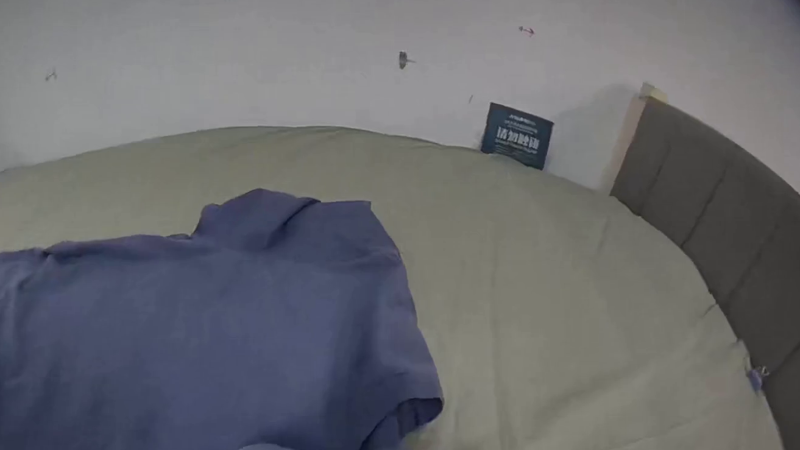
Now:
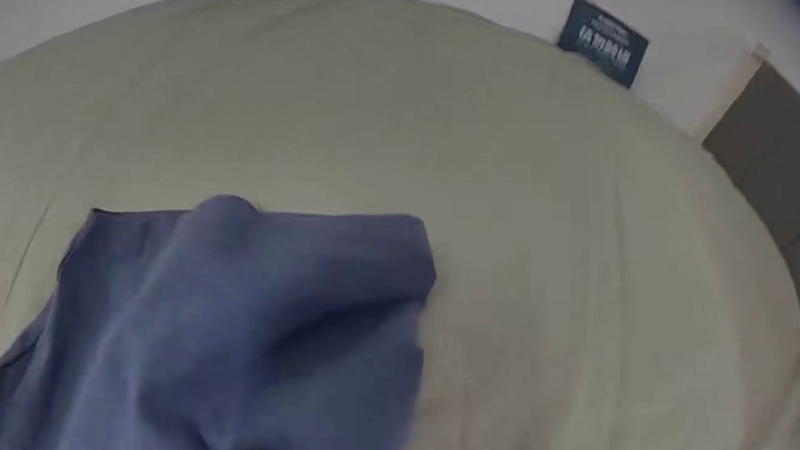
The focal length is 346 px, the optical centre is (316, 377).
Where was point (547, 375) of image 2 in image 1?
[437, 323]
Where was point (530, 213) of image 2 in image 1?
[427, 257]
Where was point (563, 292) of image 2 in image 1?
[446, 290]
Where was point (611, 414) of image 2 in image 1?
[485, 340]
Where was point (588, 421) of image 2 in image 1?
[468, 342]
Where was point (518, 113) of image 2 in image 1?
[429, 206]
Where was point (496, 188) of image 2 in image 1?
[407, 249]
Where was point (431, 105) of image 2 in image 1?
[372, 211]
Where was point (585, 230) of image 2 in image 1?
[464, 261]
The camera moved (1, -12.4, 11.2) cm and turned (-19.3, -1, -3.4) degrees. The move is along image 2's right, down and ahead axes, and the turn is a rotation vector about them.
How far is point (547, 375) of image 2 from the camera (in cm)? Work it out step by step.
Match in image 1: (437, 323)
Lens distortion: too large to triangulate
Estimated depth ≈ 12.7 cm
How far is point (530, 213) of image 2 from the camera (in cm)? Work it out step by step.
Match in image 1: (427, 257)
Lens distortion: too large to triangulate
Estimated depth ≈ 15.1 cm
